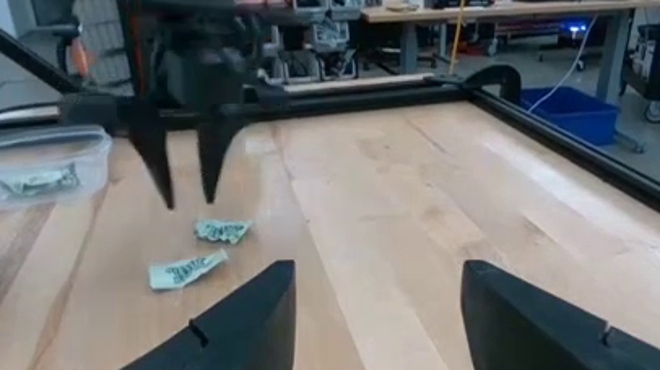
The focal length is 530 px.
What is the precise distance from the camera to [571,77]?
11.634ft

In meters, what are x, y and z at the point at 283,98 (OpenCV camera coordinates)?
(-0.041, -0.077, 0.467)

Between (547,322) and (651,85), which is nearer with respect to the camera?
(547,322)

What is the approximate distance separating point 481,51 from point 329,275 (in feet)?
14.917

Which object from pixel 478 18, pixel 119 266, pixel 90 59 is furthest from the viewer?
pixel 90 59

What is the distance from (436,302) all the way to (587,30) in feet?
11.803

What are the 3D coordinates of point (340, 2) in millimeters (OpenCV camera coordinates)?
(46, -791, 2286)

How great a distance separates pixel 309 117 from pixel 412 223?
1.034 ft

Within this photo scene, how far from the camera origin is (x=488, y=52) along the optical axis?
4572 millimetres

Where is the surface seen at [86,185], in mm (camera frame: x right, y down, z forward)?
(-256, 1, 550)

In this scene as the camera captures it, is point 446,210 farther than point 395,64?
No

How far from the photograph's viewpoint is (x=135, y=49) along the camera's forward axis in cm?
41.6

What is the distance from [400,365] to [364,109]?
1.623 ft

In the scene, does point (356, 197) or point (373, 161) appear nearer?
point (356, 197)

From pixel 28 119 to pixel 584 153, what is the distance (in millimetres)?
704

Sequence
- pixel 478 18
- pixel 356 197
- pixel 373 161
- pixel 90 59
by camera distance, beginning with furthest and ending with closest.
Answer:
pixel 90 59 → pixel 478 18 → pixel 373 161 → pixel 356 197

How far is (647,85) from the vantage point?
306.1 centimetres

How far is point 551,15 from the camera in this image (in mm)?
2483

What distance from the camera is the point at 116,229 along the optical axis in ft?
1.531

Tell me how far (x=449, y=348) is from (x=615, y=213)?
23.9cm

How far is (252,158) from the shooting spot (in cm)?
60.5

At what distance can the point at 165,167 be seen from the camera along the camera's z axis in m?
0.425

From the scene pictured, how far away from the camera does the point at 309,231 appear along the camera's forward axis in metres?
0.455
